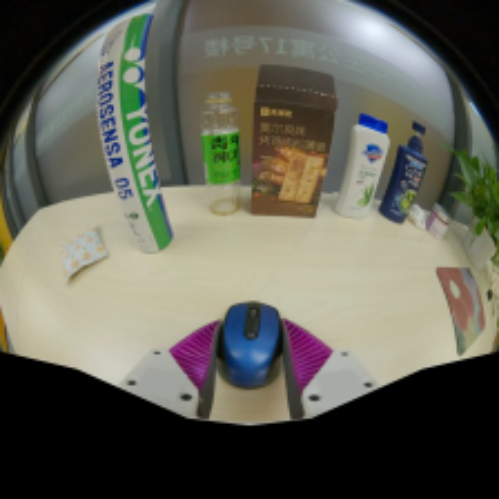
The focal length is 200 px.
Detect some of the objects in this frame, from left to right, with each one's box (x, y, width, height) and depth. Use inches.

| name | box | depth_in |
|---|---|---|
| clear plastic bottle | [200, 91, 41, 123] | 9.1 |
| brown cardboard box | [252, 65, 87, 151] | 8.2 |
| white bottle with blue cap | [336, 114, 54, 104] | 9.2 |

